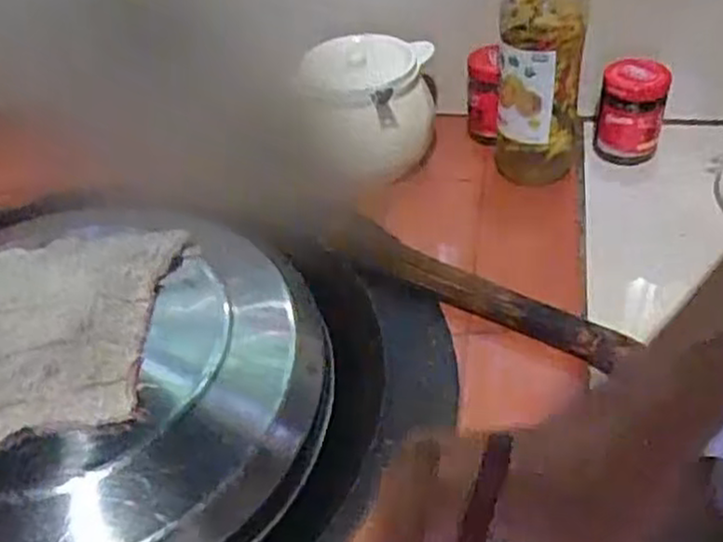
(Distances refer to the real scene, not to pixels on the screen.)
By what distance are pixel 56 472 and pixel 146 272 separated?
177 mm

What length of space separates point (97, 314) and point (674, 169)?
0.610 meters

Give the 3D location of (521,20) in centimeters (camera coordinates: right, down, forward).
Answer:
(14.6, -22.8, 67.9)

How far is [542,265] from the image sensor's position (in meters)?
0.780

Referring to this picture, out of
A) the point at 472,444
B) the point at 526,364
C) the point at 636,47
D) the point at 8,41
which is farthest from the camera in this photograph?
the point at 8,41

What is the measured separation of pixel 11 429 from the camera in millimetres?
531

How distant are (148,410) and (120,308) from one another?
0.097 meters

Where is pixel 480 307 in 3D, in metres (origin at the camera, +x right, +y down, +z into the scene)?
(0.104, 0.032, 0.650)

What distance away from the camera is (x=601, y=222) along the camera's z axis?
84.9 cm

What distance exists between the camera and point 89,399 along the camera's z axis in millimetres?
545

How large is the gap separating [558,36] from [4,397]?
55.2cm

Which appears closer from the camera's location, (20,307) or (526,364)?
(20,307)

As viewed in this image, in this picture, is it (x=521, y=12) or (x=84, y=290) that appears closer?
(x=84, y=290)

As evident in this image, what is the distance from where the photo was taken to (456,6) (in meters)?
0.860

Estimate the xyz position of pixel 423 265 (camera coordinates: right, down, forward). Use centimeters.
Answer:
(5.6, -0.5, 66.8)

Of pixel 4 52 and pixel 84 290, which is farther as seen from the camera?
pixel 4 52

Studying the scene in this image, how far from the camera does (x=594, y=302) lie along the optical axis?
922mm

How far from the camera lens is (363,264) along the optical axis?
0.682 metres

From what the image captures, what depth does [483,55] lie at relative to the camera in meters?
0.813

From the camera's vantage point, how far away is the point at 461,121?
88.4cm

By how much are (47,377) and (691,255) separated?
0.703m

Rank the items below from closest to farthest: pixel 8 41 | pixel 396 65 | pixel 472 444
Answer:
pixel 472 444, pixel 396 65, pixel 8 41

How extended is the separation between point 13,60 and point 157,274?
539mm
